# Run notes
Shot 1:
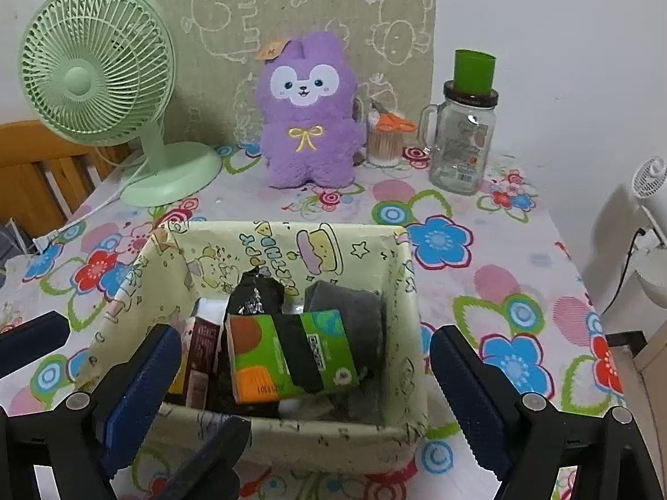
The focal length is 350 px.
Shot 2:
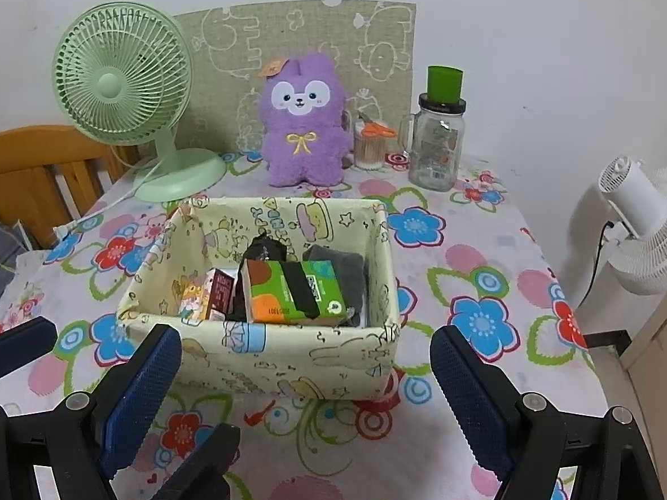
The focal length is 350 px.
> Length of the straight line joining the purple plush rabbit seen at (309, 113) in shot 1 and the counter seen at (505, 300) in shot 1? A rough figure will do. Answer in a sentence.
The direct distance between the purple plush rabbit seen at (309, 113) in shot 1 and the counter seen at (505, 300) in shot 1 works out to 32 cm.
